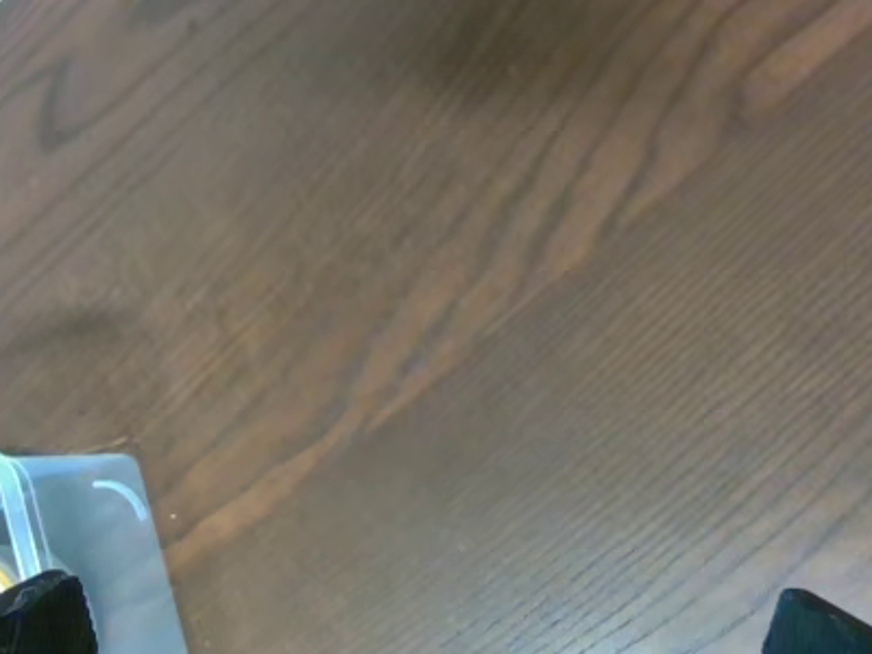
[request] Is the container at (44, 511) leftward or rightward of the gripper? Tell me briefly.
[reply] Left!
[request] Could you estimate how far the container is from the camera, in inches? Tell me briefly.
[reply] 12.0 in, roughly.
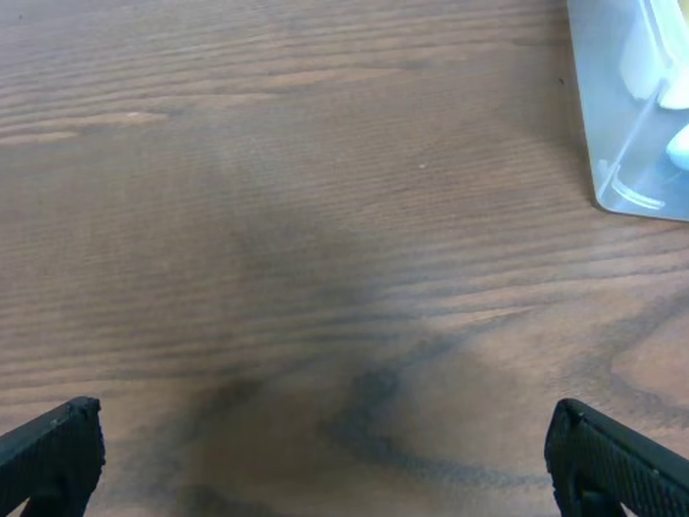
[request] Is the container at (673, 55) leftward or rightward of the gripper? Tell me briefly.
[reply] Right!
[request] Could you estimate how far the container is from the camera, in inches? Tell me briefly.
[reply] 6.6 in, roughly.
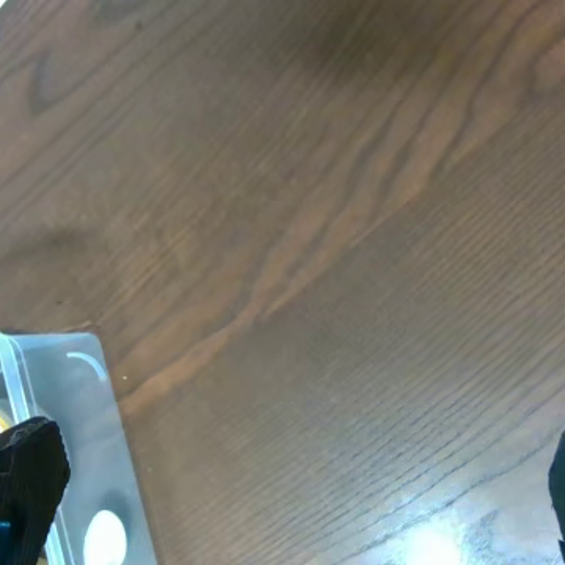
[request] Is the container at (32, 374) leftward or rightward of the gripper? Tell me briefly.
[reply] Left!
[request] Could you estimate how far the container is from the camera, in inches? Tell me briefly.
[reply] 12.0 in, roughly.
